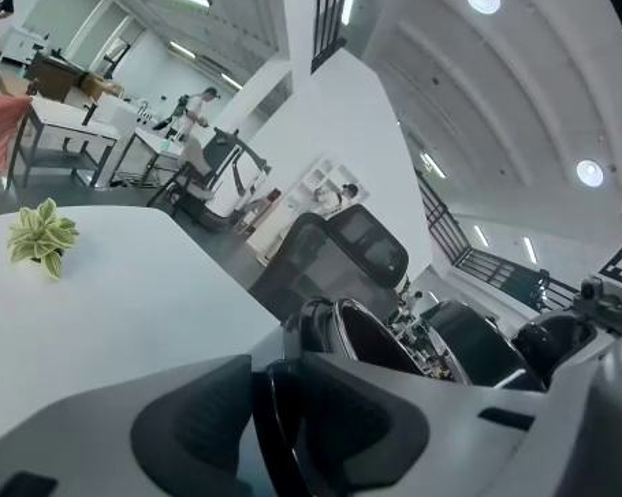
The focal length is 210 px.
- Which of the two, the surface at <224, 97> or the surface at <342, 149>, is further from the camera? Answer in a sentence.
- The surface at <224, 97>, it's more distant.
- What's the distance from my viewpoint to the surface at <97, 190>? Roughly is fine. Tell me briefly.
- About 1.2 metres from the camera.
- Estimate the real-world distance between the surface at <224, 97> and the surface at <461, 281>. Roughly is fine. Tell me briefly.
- Around 8.0 metres, point to point.
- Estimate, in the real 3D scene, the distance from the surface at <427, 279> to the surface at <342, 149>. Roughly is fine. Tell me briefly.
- 4.7 metres
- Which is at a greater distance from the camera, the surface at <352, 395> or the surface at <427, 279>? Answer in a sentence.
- I think the surface at <427, 279>.
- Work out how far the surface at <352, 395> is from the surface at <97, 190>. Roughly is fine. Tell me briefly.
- Looks like 2.3 metres.
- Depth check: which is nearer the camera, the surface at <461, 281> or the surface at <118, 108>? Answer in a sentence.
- The closer one is the surface at <118, 108>.
